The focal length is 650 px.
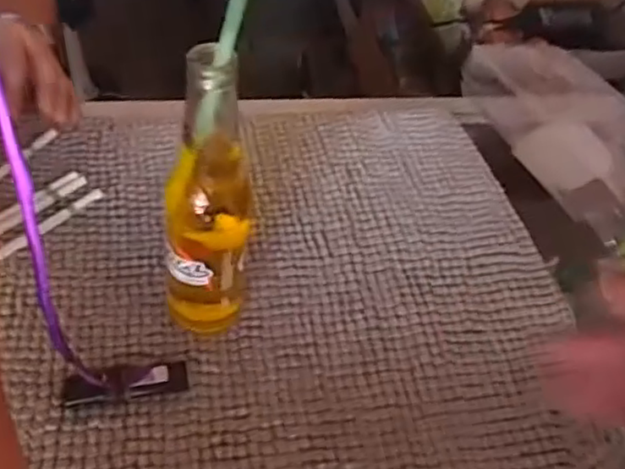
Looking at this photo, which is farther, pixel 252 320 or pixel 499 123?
pixel 499 123

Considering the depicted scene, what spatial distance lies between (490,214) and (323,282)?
169mm

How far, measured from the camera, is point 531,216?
2.040 feet

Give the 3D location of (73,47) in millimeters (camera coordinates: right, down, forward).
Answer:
(-800, -624, 2145)

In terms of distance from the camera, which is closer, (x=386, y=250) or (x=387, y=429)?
(x=387, y=429)

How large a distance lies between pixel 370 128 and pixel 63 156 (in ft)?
0.949

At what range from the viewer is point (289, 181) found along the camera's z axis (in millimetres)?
583

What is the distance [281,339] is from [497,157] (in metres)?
0.299

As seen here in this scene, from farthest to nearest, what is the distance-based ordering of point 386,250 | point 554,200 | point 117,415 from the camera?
1. point 554,200
2. point 386,250
3. point 117,415

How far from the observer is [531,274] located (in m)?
0.540

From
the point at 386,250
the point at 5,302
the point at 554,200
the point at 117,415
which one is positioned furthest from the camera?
the point at 554,200

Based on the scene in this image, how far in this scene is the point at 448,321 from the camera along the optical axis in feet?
1.650

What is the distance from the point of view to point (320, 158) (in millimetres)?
607

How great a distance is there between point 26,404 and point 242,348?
148mm

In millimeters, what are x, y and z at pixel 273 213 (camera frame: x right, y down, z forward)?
(-33, -18, 555)

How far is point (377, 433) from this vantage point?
17.19 inches

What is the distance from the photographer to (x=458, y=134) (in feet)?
2.129

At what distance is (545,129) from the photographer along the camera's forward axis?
0.608m

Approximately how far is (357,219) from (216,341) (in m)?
0.169

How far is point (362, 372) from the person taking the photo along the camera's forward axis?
46.5 cm

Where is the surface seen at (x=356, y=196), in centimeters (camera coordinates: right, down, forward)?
(3.9, -3.3, 58.0)

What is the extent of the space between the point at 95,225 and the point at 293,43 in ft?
4.590

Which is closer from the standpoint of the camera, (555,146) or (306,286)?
(306,286)
